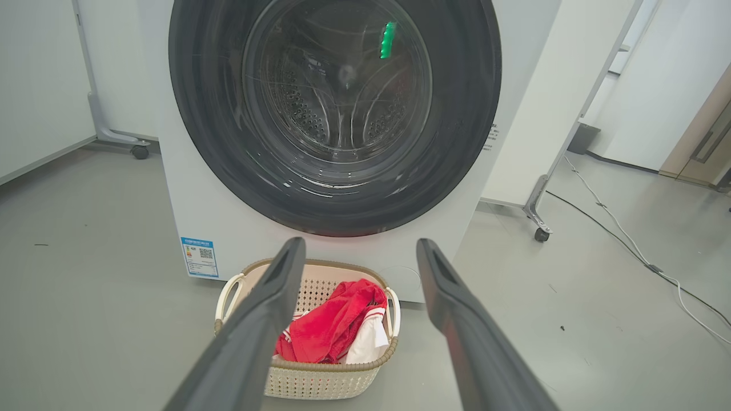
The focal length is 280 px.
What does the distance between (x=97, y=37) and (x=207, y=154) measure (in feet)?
2.725

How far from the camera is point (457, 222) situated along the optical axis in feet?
1.743

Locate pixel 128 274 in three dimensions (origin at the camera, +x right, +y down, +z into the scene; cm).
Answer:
(-52.9, 16.6, 61.0)

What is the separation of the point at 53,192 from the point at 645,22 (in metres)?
3.723

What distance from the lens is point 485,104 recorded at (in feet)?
1.278

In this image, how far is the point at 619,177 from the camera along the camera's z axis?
2174mm

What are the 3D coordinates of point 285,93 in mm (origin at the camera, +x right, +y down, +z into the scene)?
(-131, -175, 458)

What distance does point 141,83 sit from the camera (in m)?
0.902

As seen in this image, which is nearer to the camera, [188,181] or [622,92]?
[188,181]

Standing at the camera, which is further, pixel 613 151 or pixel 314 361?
pixel 613 151

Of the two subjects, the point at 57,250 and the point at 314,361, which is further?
the point at 57,250

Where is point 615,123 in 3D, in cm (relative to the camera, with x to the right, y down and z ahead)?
(223.6, -68.5, 242.2)

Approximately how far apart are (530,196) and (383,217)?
3.052 feet

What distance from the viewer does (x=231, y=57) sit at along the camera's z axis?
0.397 metres

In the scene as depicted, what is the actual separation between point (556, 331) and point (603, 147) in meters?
2.659

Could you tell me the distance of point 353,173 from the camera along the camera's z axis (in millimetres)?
498

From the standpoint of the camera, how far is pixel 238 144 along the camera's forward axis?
17.55 inches

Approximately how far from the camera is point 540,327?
68.9 cm

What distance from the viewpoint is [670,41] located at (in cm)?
202.0

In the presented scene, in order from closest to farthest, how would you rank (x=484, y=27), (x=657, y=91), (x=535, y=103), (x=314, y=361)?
(x=484, y=27)
(x=314, y=361)
(x=535, y=103)
(x=657, y=91)

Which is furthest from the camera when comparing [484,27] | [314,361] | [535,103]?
[535,103]

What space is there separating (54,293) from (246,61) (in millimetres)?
616

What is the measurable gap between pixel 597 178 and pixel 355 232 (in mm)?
2311
